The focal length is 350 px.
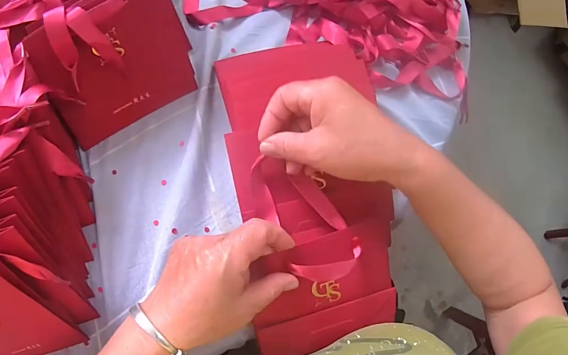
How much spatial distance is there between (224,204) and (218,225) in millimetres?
21

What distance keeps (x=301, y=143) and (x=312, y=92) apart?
0.126 feet

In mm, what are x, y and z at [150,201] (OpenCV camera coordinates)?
(-128, 22, 316)

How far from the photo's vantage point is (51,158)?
244mm

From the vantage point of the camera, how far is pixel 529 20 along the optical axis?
2.733 feet

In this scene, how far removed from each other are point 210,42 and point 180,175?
0.16m

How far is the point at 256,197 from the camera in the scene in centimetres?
28.6

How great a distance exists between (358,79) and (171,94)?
0.623 ft

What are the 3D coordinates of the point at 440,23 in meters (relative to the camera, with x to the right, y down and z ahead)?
(0.209, -0.210, 0.400)

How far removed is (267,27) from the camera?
1.307 ft

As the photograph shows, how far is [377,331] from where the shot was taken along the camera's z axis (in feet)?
0.86

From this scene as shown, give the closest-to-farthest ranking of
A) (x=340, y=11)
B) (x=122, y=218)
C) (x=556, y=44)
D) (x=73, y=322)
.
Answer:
(x=73, y=322) < (x=122, y=218) < (x=340, y=11) < (x=556, y=44)

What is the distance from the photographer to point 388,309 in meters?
0.31

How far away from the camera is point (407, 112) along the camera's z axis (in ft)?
1.28

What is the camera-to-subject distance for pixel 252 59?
35.9cm

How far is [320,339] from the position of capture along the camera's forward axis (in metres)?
0.29

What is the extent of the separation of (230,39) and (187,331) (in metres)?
0.32

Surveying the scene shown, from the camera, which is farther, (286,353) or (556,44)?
(556,44)

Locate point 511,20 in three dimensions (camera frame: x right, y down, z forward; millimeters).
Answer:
(1561, -1125, 1841)

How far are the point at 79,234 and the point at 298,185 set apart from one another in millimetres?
205

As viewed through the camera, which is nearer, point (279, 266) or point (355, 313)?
point (279, 266)

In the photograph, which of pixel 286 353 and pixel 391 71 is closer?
pixel 286 353

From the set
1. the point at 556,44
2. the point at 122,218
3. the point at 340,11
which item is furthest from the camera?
the point at 556,44
